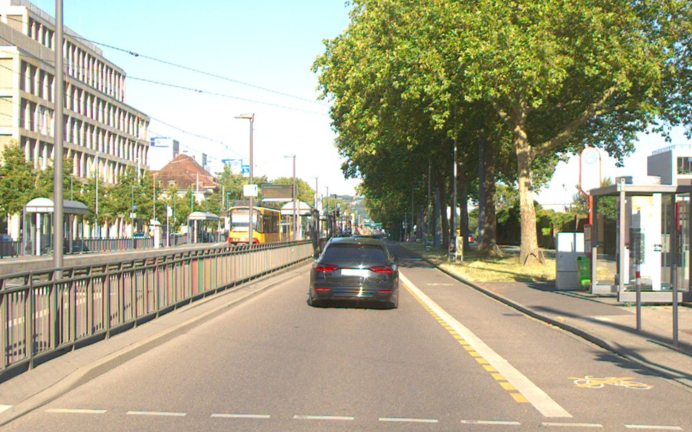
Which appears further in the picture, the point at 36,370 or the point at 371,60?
the point at 371,60

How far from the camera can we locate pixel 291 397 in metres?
8.99

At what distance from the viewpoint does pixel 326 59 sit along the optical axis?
40.7 metres

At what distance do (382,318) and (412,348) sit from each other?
4.53 m

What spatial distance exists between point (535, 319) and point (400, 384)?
30.3 ft

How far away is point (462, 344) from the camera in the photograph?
1381 centimetres

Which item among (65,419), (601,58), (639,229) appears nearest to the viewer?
(65,419)

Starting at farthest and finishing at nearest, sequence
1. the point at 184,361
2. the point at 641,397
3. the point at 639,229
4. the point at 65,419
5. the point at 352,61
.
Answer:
the point at 352,61 > the point at 639,229 > the point at 184,361 > the point at 641,397 > the point at 65,419

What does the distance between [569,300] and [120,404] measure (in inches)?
575

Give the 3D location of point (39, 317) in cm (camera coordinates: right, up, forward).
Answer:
(-316, -100, 1028)

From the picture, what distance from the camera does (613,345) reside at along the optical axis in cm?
1396

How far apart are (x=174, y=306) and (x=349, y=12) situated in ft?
101

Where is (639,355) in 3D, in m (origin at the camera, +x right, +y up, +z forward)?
(3.86, -1.74, 12.76)

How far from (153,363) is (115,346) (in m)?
0.88

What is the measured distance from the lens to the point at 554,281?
29.1m

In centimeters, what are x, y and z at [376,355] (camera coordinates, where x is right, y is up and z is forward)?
(38, -166, 1227)

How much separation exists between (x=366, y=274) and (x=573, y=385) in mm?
9671

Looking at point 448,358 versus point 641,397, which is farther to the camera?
point 448,358

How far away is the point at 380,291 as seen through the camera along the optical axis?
19159 millimetres

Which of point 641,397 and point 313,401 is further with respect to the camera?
point 641,397

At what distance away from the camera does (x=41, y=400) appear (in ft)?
27.7

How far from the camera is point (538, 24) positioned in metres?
33.5

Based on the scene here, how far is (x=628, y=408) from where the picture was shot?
8.80 metres
